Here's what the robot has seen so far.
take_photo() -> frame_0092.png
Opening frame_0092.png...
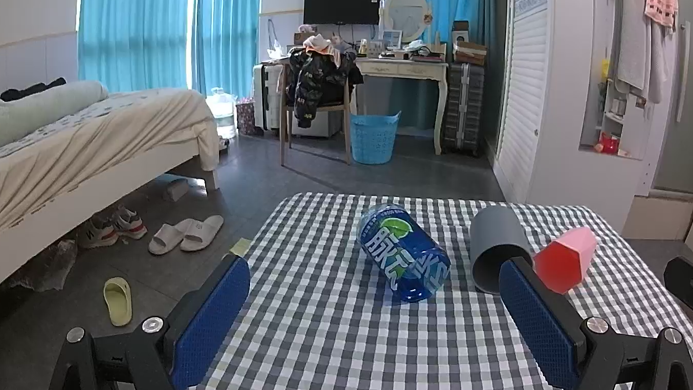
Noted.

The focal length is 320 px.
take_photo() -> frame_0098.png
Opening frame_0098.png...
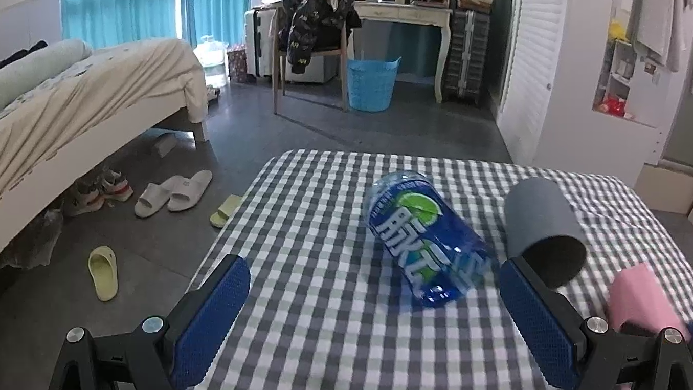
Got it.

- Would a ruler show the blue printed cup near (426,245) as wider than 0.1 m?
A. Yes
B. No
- B. No
